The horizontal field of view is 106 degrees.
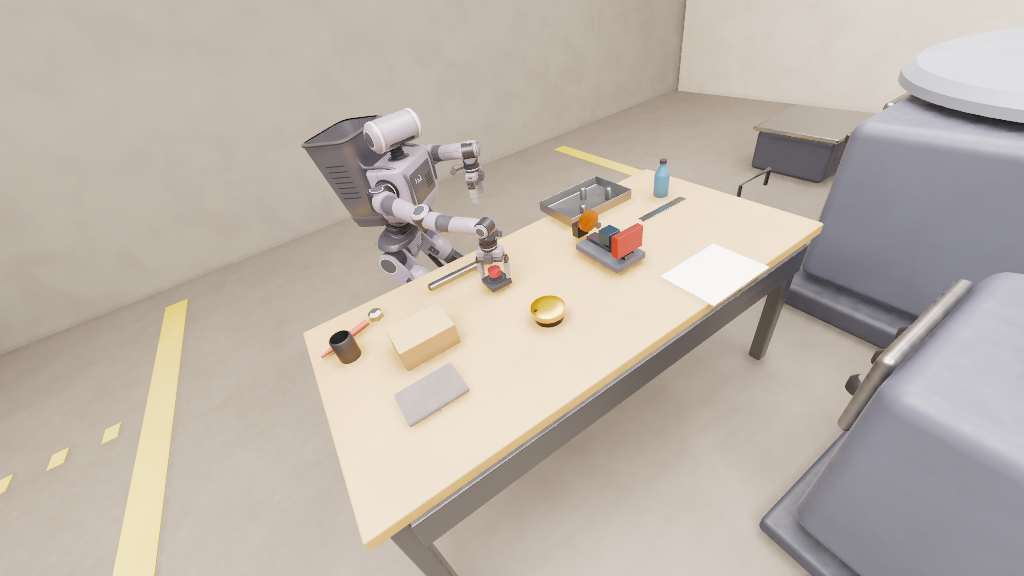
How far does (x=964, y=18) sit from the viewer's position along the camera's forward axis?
334.8 centimetres

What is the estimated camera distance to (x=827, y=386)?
182.8cm

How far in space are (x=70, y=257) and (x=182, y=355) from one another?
145.9cm

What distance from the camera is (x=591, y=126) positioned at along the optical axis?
5.237m

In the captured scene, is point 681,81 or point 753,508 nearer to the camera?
point 753,508

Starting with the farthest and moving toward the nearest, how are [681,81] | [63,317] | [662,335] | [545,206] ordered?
1. [681,81]
2. [63,317]
3. [545,206]
4. [662,335]

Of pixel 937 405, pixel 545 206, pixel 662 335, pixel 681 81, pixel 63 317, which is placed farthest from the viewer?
pixel 681 81

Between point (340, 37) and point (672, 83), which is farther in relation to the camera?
point (672, 83)

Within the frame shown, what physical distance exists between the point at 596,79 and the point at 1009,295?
16.118 feet

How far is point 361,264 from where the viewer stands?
133.41 inches

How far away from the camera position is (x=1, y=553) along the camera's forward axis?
1844 millimetres

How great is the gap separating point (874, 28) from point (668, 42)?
7.574 ft

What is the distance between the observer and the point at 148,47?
2.858 meters

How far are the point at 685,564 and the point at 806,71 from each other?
5378 mm

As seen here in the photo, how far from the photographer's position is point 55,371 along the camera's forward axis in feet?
9.499

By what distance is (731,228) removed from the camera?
1601mm

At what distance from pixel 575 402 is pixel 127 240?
414.5cm

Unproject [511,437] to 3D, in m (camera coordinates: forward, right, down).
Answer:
(1.032, -0.001, 0.398)

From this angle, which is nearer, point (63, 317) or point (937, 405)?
point (937, 405)

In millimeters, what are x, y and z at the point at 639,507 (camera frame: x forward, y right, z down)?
(1559, 512, 882)

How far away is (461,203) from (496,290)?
2706 mm

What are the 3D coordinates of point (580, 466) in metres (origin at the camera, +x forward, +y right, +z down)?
(1.724, 0.304, 0.793)

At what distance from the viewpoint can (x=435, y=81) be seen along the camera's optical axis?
4.035m
